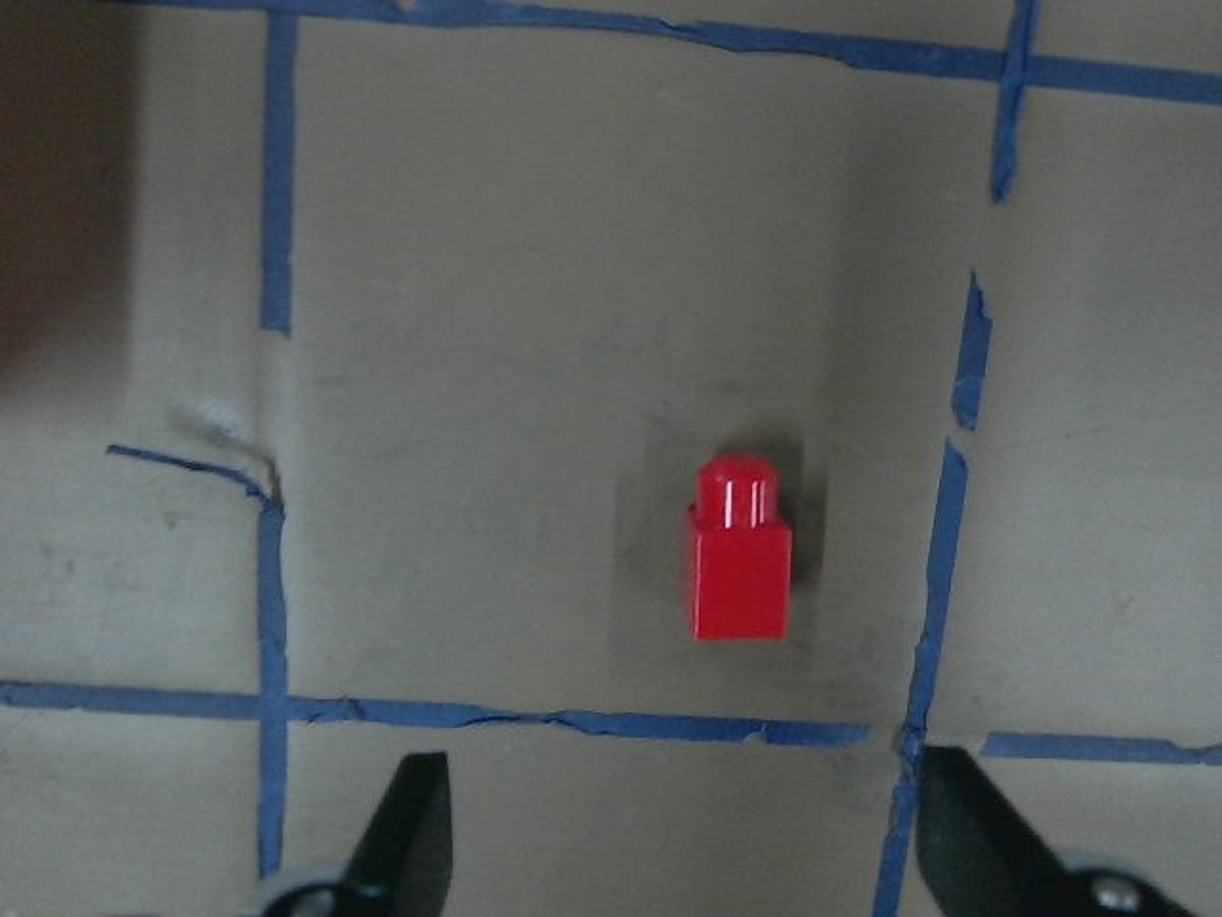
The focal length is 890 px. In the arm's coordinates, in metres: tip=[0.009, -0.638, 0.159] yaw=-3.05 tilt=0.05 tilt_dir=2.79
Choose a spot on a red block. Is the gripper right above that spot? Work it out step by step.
Red block: at (739, 539)
Going straight down, the gripper lands at: (629, 562)
Offset right in the picture ≈ 0.033 m
Offset up in the picture ≈ 0.014 m
Picture right, in the arm's axes = (cos(yaw), sin(yaw)) = (cos(-3.05), sin(-3.05)) = (-0.996, -0.091)
Picture up, in the arm's axes = (-sin(yaw), cos(yaw)) = (0.091, -0.996)
Move = offset right × picture right + offset up × picture up = 0.033 × (-0.996, -0.091) + 0.014 × (0.091, -0.996) = (-0.032, -0.017) m
Target = tip + move = (0.009, -0.638) + (-0.032, -0.017) = (-0.023, -0.655) m
Length of the move = √((-0.032)² + (-0.017)²) = 0.036 m
Lined up (within 0.02 m)? 0.036 ≥ 0.02, so no
